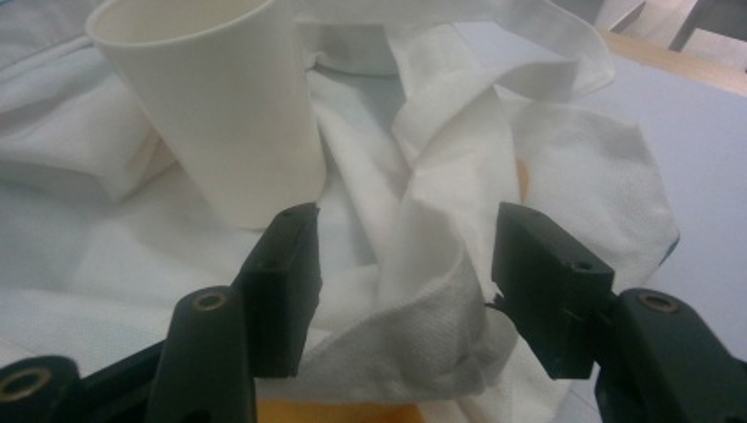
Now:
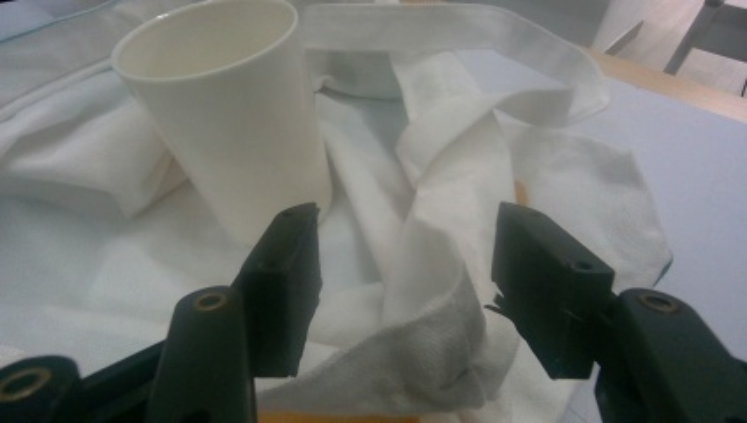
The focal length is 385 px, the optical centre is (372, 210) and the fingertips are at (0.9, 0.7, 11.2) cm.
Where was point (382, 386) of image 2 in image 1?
[377, 372]
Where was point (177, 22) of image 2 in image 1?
out of view
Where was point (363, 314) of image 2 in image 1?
[358, 297]
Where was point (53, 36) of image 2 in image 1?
[27, 8]
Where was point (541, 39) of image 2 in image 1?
[543, 10]
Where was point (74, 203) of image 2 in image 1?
[58, 187]
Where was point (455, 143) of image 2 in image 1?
[454, 120]
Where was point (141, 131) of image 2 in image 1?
[125, 110]
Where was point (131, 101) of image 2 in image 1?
[114, 79]
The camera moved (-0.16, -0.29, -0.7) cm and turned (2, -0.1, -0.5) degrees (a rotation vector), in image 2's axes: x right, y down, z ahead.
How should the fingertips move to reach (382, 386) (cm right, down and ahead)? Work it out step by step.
Match in image 1: (377, 372)
Lens distortion: small
Corrected for the turn = (377, 372) rotated by (-2, 0.1, 0.5) degrees = (376, 388)
Disparity in x = 376 - 382 = -6 px, too small to triangulate
Depth ≈ 9.7 cm
Right of the camera = (x - centre x) · depth / focal length = (382 - 372) · 9.7 / 385 = 0.3 cm
Down from the camera = (y - centre y) · depth / focal length = (386 - 210) · 9.7 / 385 = 4.4 cm
From the fingertips = (right, down, depth) - fingertips = (0.3, 4.4, 9.7) - (0.9, 0.7, 11.2) = (-0.6, 3.7, -1.5) cm
Between the fingers? no
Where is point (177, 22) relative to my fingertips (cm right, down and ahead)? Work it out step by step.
Match in image 1: out of view, so can't triangulate
Depth ≈ 15.8 cm
Right of the camera ≈ -8.1 cm
Down from the camera ≈ -7.9 cm
From the fingertips = (right, down, depth) - fingertips = (-8.1, -7.9, 15.8) - (0.9, 0.7, 11.2) = (-9.0, -8.6, 4.6) cm
Between the fingers? no
